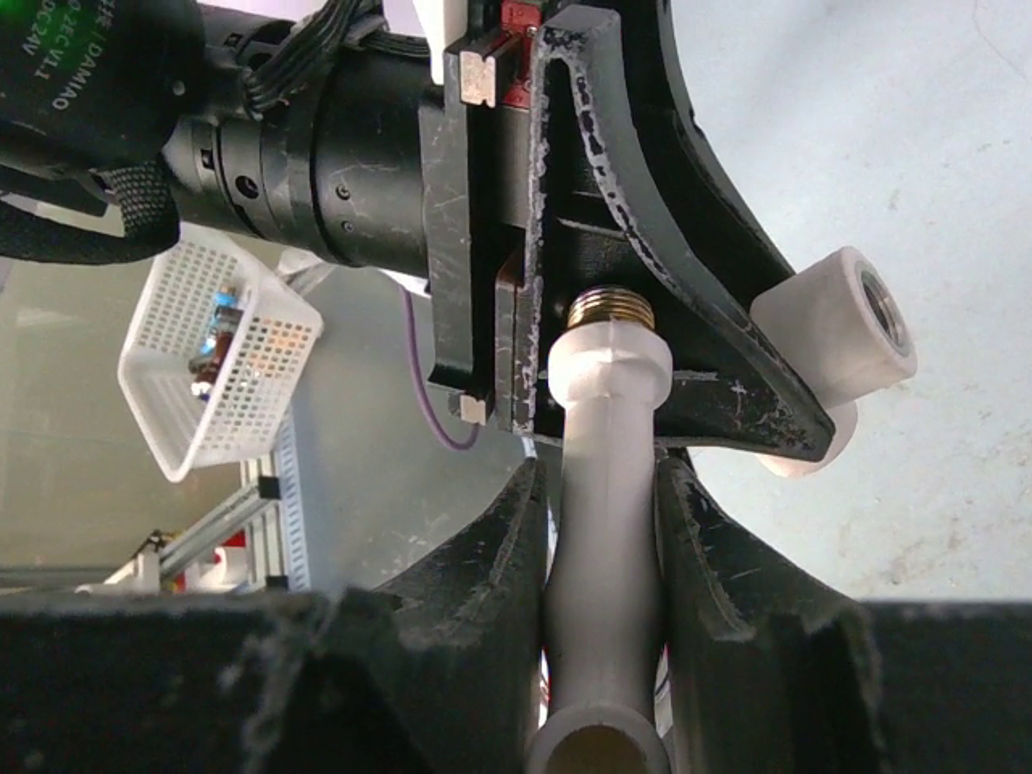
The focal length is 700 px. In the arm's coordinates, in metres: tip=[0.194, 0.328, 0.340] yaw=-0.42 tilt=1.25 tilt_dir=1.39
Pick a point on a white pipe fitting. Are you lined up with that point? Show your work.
White pipe fitting: pixel (610, 366)
Where the gripper would land if lowered straight down: (937, 544)
Gap right in the picture ≈ 0.011 m (as if seen from straight overhead; perspective puts the point's pixel left of the landing spot)
Gap up in the picture ≈ 0.018 m
Picture right, in the arm's axes = (cos(yaw), sin(yaw)) = (cos(-0.42), sin(-0.42)) = (0.913, -0.408)
Picture up, in the arm's axes = (-sin(yaw), cos(yaw)) = (0.408, 0.913)
Move = gap right × picture right + gap up × picture up = 0.011 × (0.913, -0.408) + 0.018 × (0.408, 0.913) = (0.017, 0.012) m
Target = tip + move = (0.194, 0.328) + (0.017, 0.012) = (0.211, 0.340) m
Distance to move = √(0.017² + 0.012²) = 0.021 m
Lined up (within 0.02 m)? 0.021 ≥ 0.02, so no
